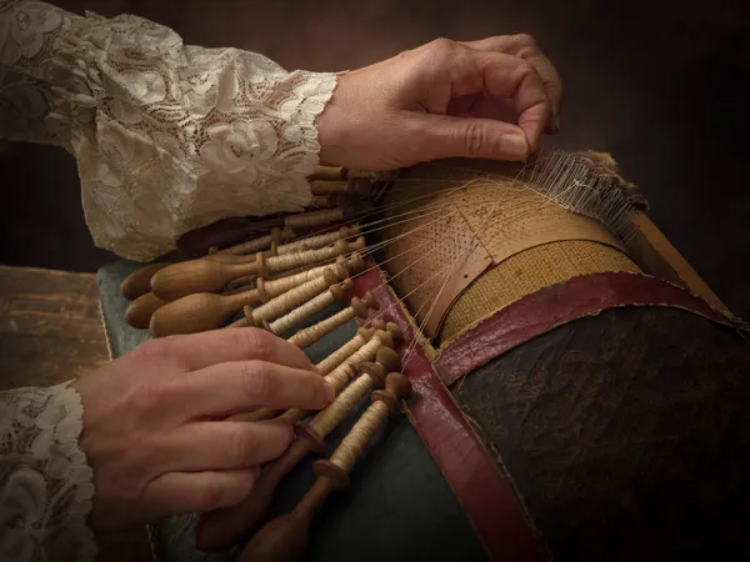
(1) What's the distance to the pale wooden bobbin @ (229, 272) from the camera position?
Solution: The pale wooden bobbin @ (229, 272) sits about 15.1 inches away.
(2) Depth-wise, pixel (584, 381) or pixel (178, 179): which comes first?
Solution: Pixel (584, 381), it seems.
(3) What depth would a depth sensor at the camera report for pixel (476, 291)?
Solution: Close to 13.6 inches.
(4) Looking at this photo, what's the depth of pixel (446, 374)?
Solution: Roughly 12.8 inches from the viewpoint.
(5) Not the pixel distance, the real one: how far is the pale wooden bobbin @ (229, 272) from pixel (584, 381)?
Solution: About 7.0 inches, straight-line.
